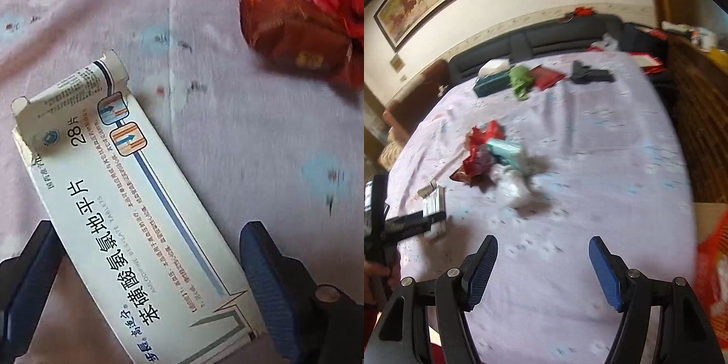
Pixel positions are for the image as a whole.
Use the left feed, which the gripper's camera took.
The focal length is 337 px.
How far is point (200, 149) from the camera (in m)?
0.143
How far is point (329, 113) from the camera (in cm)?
15.6
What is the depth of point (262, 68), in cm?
16.2
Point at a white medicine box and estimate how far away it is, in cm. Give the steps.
Pixel: (132, 213)
Opposite edges: (70, 258), (191, 187)
Apparent size = sqrt((191 - 70)^2 + (258 - 187)^2) = 140 px
True size: about 5.5 cm
Distance = focal length * true size / apparent size = 337 * 5.5 / 140 = 13.2 cm
